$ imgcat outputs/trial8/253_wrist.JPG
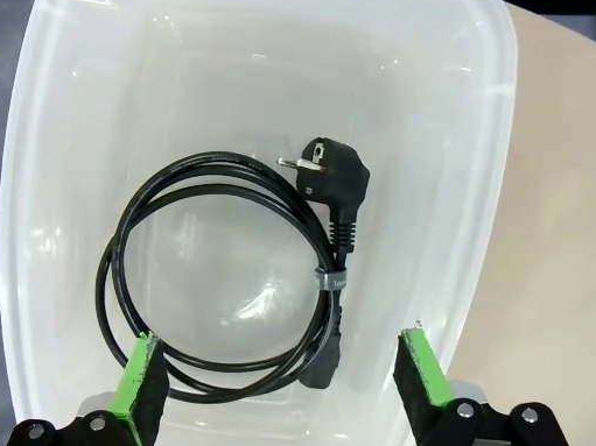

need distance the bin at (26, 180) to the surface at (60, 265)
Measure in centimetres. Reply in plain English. Straight-line distance, the bin at (26, 180) to the surface at (60, 265): 6.3 cm.
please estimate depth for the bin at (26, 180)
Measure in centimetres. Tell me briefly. The bin at (26, 180) sits 15.5 cm from the camera.
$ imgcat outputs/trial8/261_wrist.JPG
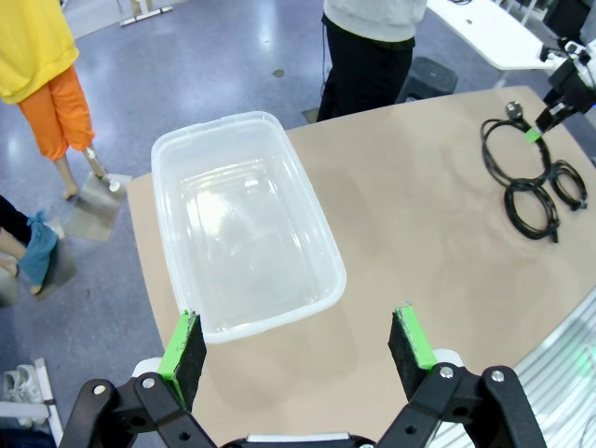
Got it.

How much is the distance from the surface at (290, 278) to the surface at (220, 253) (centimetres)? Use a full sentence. Taking depth into account, the surface at (290, 278) and the surface at (220, 253) are 11.8 cm apart.
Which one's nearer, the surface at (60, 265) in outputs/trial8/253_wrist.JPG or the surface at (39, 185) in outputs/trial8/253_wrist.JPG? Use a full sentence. Depth-wise, of the surface at (60, 265) in outputs/trial8/253_wrist.JPG and the surface at (39, 185) in outputs/trial8/253_wrist.JPG, the nearer is the surface at (39, 185) in outputs/trial8/253_wrist.JPG.
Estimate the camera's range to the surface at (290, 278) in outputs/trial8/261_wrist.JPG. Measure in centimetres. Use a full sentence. Looking through the camera, the surface at (290, 278) in outputs/trial8/261_wrist.JPG is about 52.2 cm away.
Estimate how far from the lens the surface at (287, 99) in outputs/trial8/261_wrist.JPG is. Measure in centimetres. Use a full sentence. The surface at (287, 99) in outputs/trial8/261_wrist.JPG sits 194.3 cm from the camera.
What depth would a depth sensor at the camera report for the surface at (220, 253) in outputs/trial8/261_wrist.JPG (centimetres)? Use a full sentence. Relative to the camera, the surface at (220, 253) in outputs/trial8/261_wrist.JPG sits at a depth of 53.0 cm.
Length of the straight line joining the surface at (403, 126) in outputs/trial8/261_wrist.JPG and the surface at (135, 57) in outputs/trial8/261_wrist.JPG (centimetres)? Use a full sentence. The surface at (403, 126) in outputs/trial8/261_wrist.JPG and the surface at (135, 57) in outputs/trial8/261_wrist.JPG sit about 227.6 cm from each other.
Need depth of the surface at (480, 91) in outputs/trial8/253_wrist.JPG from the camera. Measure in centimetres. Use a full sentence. In camera coordinates, the surface at (480, 91) in outputs/trial8/253_wrist.JPG has a depth of 17.1 cm.
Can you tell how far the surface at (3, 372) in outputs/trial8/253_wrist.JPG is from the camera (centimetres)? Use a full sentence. Measured from the camera, the surface at (3, 372) in outputs/trial8/253_wrist.JPG is 117.9 cm away.
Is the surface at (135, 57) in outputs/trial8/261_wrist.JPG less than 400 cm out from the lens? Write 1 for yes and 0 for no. 1
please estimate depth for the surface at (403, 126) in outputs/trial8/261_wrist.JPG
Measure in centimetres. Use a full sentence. The distance between the lens and the surface at (403, 126) in outputs/trial8/261_wrist.JPG is 69.8 cm.
